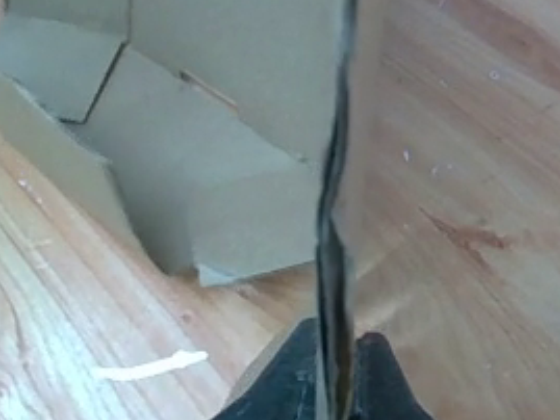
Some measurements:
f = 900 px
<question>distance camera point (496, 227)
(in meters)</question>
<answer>0.257 meters</answer>
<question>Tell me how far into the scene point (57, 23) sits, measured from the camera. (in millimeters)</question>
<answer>337 millimeters</answer>
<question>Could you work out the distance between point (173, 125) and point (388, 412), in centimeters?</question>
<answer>21.0 centimeters</answer>
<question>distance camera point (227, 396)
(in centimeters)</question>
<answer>25.0 centimeters</answer>
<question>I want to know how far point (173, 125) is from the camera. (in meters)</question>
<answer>0.299 meters</answer>
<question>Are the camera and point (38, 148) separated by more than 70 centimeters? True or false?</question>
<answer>False</answer>
